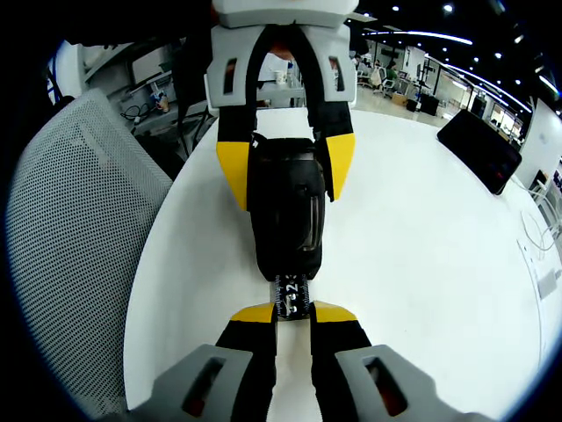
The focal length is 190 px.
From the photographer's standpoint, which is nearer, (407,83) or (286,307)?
(286,307)

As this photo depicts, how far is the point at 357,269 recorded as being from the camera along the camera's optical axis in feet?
0.466

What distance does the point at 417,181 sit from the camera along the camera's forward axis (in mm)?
219

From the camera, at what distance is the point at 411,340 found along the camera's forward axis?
96 millimetres

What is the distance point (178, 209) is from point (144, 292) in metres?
0.103

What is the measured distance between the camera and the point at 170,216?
0.607 ft

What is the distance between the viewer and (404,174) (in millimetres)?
228

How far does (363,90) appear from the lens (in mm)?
3683

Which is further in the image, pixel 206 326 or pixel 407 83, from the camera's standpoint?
pixel 407 83

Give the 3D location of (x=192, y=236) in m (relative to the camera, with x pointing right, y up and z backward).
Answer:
(-0.095, -0.020, -0.168)

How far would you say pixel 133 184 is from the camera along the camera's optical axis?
0.180 metres

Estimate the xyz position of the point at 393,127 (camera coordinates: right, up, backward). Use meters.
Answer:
(0.245, 0.205, -0.349)

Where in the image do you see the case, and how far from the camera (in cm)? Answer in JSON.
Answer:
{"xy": [286, 216], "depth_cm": 9.7}

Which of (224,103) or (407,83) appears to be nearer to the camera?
(224,103)

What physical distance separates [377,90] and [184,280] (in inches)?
209.61

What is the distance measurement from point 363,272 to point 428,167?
0.797 ft

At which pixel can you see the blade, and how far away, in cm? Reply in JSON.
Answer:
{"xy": [291, 297], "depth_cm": 12.0}

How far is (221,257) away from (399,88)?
206.83 inches

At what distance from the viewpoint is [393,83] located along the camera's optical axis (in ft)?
10.584
